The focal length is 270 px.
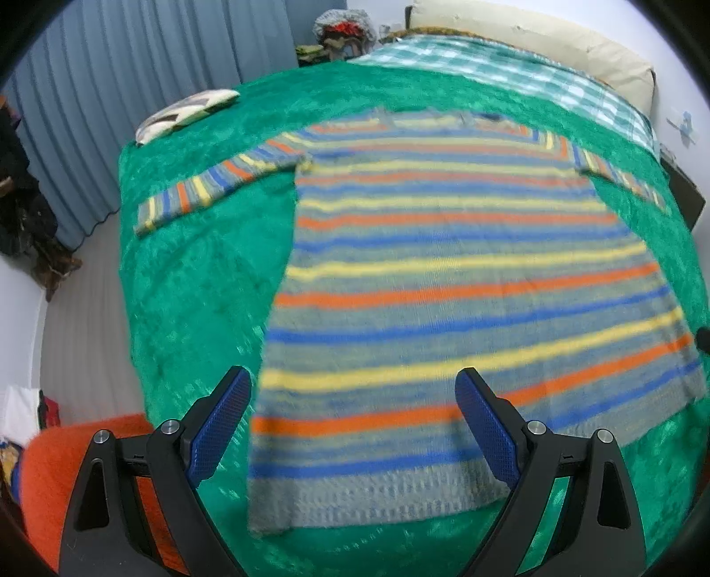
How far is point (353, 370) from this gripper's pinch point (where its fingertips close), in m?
0.011

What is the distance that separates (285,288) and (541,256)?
0.189 metres

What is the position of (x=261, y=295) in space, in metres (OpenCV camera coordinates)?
(-0.060, 0.002, 0.178)

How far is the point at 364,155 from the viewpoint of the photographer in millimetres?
282

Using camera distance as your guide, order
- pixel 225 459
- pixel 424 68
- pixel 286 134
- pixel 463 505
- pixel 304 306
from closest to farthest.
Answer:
1. pixel 463 505
2. pixel 225 459
3. pixel 304 306
4. pixel 286 134
5. pixel 424 68

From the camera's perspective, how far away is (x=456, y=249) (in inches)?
7.22

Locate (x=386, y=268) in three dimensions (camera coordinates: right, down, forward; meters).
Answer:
(0.024, -0.017, 0.178)

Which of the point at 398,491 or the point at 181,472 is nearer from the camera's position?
the point at 181,472

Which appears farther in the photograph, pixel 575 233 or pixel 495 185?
pixel 495 185

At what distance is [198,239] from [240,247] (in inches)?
2.25

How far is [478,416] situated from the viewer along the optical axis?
8.5 cm

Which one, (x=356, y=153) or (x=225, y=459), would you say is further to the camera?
(x=356, y=153)

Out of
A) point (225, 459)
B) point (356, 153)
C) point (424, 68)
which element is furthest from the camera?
point (424, 68)

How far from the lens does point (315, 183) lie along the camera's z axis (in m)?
0.250

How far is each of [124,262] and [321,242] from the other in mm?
258

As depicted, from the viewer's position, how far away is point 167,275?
7.97 inches

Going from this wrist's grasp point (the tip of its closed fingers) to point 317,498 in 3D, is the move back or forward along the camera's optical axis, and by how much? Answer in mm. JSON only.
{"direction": "back", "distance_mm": 29}

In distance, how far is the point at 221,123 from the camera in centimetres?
51.1

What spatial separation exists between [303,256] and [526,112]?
0.650 metres

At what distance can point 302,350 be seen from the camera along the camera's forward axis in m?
0.147

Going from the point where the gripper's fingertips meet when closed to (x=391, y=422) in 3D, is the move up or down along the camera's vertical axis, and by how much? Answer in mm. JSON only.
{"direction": "down", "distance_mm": 28}

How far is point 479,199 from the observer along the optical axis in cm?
21.8

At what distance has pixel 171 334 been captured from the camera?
165mm

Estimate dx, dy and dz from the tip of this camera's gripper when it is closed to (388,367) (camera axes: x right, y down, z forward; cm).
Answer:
(2.0, 0.4, 0.9)

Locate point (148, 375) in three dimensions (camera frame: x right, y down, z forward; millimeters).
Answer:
(-150, 61, 155)

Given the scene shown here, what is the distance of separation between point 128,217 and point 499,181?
1.644 ft

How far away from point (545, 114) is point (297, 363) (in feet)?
2.547
